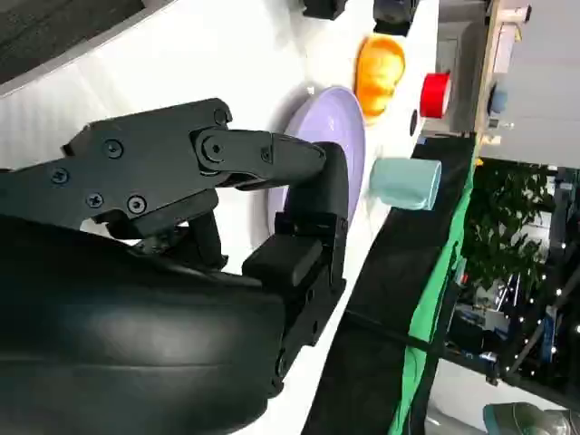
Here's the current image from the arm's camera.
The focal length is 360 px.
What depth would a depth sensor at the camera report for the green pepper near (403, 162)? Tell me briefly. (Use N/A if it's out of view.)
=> N/A
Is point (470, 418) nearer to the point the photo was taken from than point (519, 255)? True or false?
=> true
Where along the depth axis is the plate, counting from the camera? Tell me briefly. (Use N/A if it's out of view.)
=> That's 38.8 cm.
